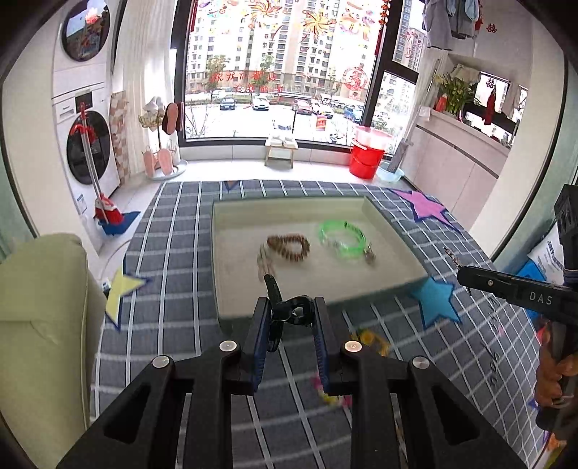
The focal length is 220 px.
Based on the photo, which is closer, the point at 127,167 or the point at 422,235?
the point at 422,235

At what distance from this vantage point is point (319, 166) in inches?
78.36

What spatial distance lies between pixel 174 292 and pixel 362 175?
1.98 metres

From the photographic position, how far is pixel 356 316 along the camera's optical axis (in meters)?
0.26

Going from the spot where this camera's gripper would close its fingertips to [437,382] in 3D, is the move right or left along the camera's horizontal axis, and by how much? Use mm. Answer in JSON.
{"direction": "right", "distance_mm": 46}

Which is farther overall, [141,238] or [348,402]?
[141,238]

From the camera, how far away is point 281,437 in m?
0.14

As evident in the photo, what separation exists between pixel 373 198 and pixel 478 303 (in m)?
0.33

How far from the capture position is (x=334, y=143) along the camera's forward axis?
2.01m

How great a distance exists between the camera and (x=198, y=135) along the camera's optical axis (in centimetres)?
173.5

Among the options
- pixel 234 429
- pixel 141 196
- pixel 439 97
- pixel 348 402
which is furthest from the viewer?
pixel 439 97

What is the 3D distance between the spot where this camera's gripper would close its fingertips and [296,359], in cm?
11.2

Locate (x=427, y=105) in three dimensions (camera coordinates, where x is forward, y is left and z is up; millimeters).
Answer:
(1536, -1309, 1363)

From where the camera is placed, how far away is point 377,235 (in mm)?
383

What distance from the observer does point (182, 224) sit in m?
0.33

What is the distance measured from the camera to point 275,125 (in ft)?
5.99

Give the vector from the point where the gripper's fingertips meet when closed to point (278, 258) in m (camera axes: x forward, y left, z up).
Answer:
(0.174, 0.018, 0.019)

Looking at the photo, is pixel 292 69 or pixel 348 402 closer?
pixel 348 402

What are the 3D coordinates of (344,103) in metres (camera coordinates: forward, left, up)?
(1.743, -0.497, 1.351)

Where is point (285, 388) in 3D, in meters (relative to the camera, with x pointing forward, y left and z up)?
(0.183, 0.006, -0.136)

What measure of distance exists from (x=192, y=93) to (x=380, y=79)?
1.72 meters

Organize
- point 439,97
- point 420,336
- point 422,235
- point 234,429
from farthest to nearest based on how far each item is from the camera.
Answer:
point 439,97, point 422,235, point 420,336, point 234,429

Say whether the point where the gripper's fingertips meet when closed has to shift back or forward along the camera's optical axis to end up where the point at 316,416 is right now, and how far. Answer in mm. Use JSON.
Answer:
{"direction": "forward", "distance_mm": 34}

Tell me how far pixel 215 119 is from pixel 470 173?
2.17 meters

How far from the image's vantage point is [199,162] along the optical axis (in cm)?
175.7

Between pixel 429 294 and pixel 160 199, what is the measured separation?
0.50m

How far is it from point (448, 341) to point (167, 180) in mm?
1838
